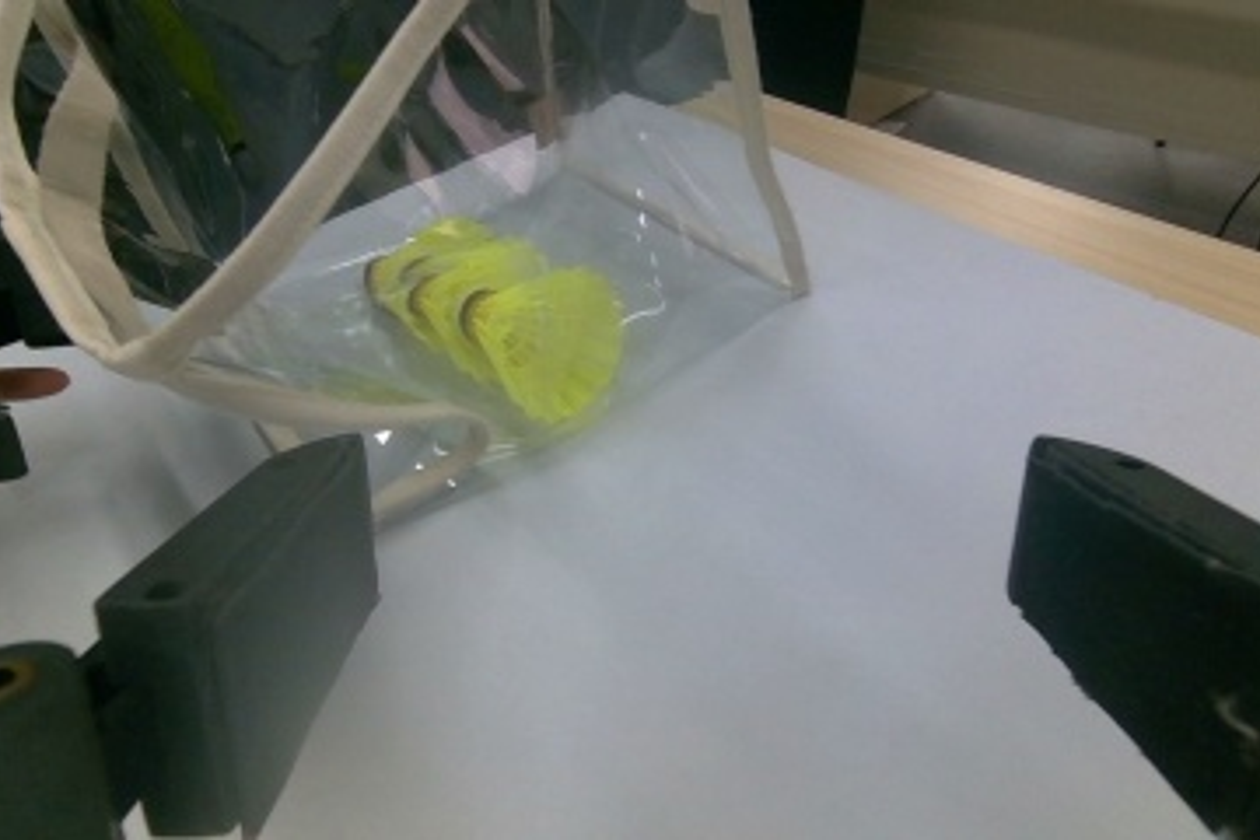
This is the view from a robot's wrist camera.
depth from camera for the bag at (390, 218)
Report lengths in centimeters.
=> 48.2 centimeters
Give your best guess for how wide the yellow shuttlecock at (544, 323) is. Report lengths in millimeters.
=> 61 millimeters
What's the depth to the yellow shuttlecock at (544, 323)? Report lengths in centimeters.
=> 31.8 centimeters
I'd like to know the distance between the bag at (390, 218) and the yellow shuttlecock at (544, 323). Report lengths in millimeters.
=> 219 millimeters
